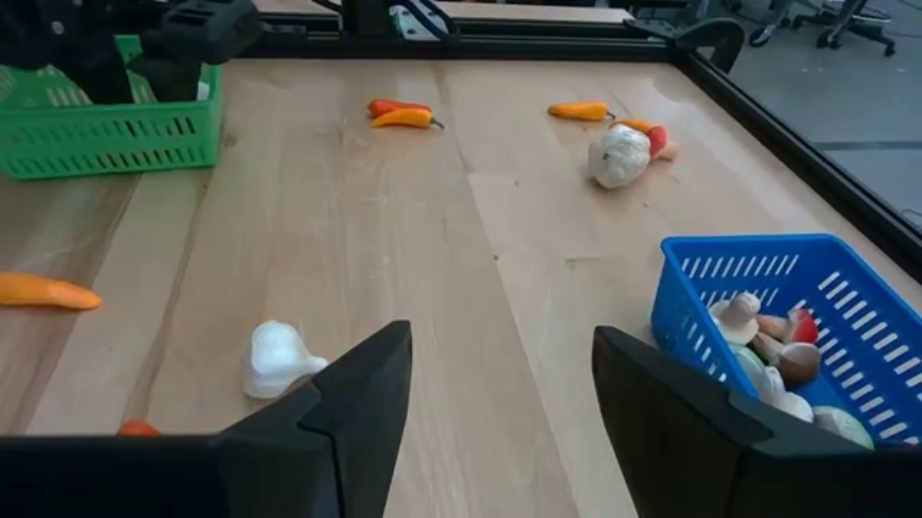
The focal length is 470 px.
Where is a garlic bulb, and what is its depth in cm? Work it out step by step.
Pixel: (620, 153)
Endpoints: (596, 179), (641, 133)
Span in pixels = sqrt((641 - 596)**2 + (179 - 133)**2) = 64 px
Real span ~ 4.6 cm
Depth = focal length * real span / span in pixels = 470 * 4.6 / 64 = 33.8 cm
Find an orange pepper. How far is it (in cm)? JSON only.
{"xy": [414, 117], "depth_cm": 40.0}
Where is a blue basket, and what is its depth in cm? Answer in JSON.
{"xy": [801, 271], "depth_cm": 27.0}
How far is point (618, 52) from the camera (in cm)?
54.7
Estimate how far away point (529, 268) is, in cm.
30.4
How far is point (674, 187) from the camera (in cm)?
38.4
